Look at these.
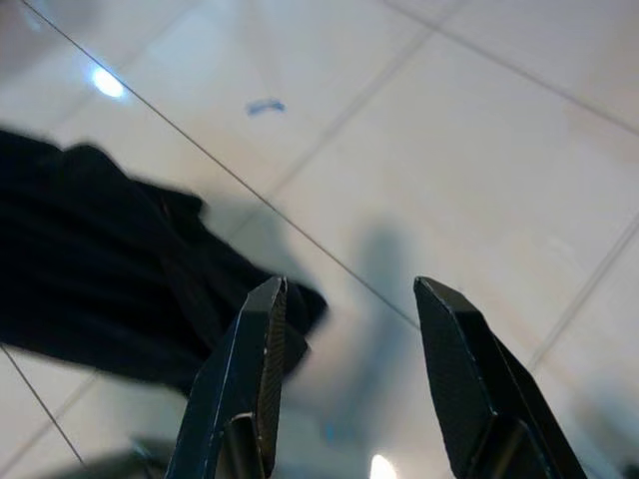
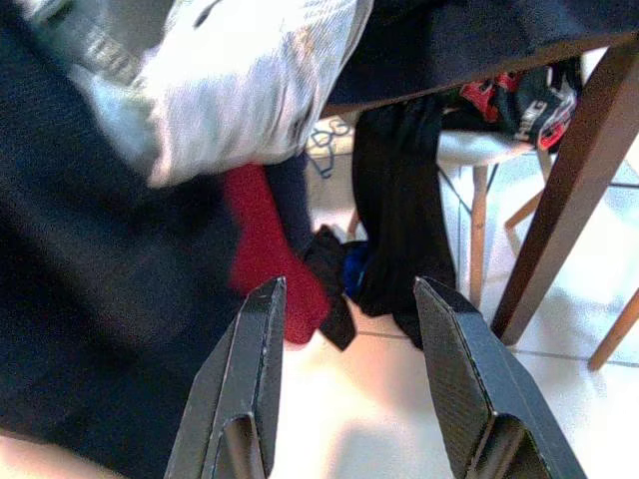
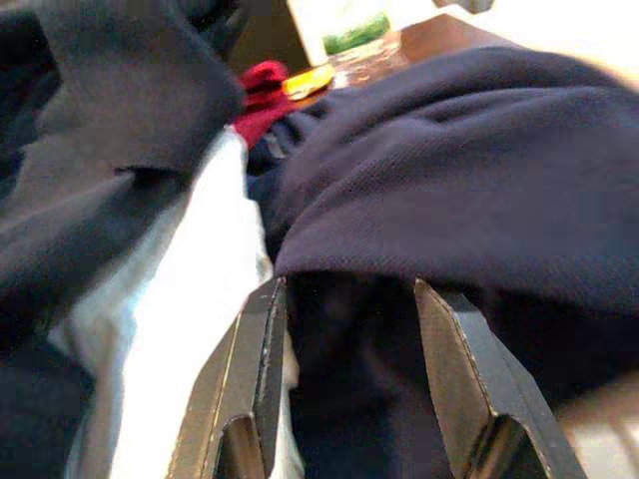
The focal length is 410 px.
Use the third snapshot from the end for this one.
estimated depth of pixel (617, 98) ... 80 cm
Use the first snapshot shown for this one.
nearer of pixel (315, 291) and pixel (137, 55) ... pixel (315, 291)
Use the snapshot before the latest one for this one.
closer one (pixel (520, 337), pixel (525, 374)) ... pixel (525, 374)
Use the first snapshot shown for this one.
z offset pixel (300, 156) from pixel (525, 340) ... 19 cm
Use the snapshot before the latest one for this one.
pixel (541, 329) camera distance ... 78 cm
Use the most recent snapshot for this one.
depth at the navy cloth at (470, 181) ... 11 cm
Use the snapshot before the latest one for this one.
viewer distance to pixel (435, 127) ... 56 cm
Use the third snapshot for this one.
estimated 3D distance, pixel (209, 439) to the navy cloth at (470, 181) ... 9 cm
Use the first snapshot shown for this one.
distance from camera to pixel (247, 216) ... 84 cm
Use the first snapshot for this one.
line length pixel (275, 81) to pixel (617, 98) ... 71 cm
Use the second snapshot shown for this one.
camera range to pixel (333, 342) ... 85 cm
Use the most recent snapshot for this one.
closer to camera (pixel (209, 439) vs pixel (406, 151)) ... pixel (209, 439)
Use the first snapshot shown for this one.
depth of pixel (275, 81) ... 93 cm
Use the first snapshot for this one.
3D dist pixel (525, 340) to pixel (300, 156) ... 54 cm
